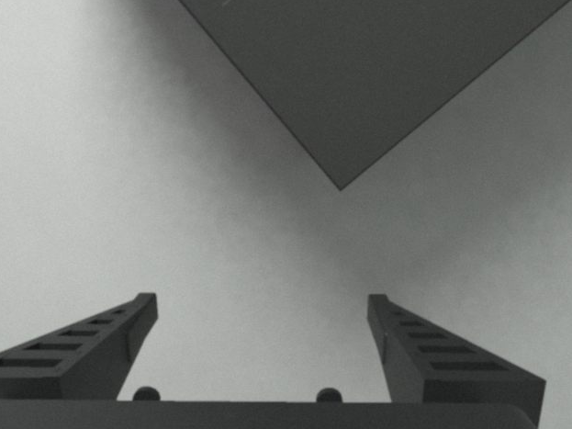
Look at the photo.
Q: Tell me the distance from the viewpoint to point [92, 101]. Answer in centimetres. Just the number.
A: 19.9
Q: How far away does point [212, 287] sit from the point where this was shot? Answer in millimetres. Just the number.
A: 224
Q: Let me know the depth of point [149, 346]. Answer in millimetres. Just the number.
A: 232
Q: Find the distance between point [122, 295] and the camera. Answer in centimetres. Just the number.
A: 22.4
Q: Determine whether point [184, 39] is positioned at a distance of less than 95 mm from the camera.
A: no
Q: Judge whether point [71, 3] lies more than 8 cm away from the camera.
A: yes
